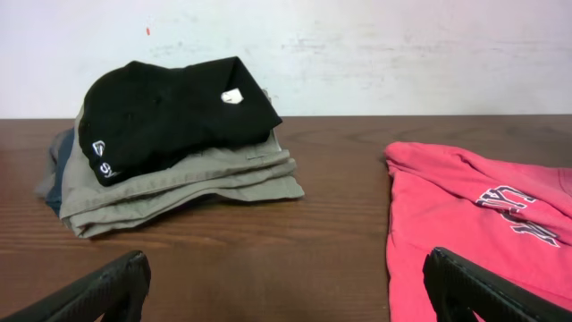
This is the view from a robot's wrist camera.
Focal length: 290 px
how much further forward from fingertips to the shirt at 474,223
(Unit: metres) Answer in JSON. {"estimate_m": 0.210}
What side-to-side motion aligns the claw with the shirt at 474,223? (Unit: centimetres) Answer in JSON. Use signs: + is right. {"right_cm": 22.5}
